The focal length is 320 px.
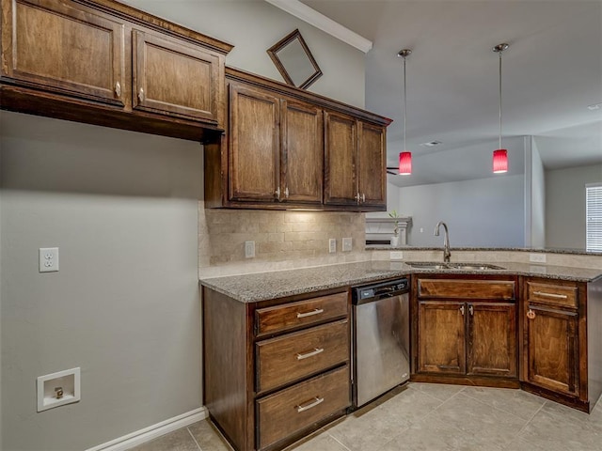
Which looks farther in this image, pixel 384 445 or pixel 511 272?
pixel 511 272

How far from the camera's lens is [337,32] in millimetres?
2785

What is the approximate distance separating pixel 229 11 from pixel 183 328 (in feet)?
7.13

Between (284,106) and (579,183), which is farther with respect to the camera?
(579,183)

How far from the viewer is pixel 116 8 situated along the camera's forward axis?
1492 millimetres

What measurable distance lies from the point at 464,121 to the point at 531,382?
4.20 metres

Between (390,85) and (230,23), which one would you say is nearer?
(230,23)

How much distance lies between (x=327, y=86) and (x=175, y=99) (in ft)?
5.02

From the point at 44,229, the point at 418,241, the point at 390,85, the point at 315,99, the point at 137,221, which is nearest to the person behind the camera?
the point at 44,229

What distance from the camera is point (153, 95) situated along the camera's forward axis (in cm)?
161

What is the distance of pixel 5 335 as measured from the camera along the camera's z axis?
1.51 metres

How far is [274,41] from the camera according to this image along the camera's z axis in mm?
2434

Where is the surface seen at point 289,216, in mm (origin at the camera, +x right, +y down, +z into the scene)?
(-96, -73, 2586)

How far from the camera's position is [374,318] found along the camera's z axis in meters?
2.23

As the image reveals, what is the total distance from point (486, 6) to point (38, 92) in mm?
3002

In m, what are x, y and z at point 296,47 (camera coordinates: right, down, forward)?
(-0.03, -1.44, 2.56)

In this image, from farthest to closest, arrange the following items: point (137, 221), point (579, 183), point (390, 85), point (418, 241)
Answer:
point (418, 241) → point (579, 183) → point (390, 85) → point (137, 221)

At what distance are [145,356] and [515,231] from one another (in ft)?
28.0

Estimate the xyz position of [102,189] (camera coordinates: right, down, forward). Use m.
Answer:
(-1.10, -0.20, 1.76)

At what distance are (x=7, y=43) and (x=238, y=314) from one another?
4.98 ft

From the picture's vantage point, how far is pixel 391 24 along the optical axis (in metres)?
2.69

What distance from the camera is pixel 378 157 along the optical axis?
9.21 feet

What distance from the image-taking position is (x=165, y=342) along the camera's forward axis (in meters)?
1.97
